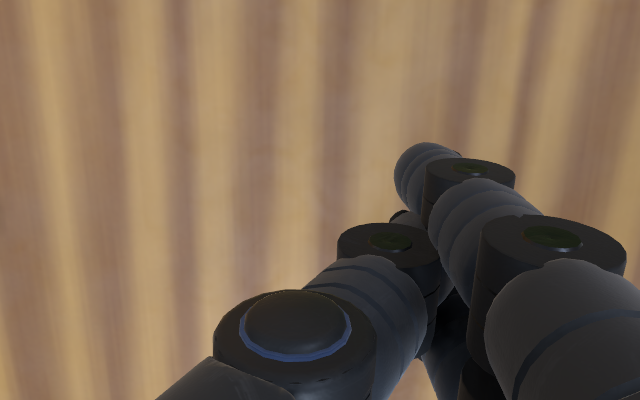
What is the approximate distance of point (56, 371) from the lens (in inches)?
14.63

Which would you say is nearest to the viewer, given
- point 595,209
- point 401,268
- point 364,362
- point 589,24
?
point 364,362

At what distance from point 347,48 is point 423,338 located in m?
0.22

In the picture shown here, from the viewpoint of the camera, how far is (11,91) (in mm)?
312

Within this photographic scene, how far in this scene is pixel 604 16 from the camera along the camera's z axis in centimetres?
29.7

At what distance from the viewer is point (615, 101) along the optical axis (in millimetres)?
312

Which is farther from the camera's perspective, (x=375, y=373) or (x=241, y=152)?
(x=241, y=152)

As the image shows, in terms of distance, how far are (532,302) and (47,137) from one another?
1.031 feet

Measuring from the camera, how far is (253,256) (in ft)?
1.13

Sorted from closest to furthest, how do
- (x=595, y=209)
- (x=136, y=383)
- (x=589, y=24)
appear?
(x=589, y=24), (x=595, y=209), (x=136, y=383)

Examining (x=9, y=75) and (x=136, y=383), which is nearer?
(x=9, y=75)

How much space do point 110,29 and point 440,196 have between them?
0.25 metres

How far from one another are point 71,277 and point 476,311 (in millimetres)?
318

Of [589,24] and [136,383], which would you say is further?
[136,383]

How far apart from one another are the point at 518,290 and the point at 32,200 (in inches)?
12.85

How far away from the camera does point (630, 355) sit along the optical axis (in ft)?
0.20

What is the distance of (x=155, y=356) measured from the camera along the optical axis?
1.205 feet

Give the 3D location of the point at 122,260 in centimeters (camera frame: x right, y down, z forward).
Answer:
(-12.6, 3.9, 34.5)

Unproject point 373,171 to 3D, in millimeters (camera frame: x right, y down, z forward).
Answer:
(32, -17, 326)

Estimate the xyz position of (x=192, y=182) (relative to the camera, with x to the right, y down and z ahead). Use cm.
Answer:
(-7.8, -1.1, 32.9)

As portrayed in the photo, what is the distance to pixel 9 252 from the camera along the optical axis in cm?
34.4

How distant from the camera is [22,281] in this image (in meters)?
0.35

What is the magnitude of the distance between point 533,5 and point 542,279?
0.26 m
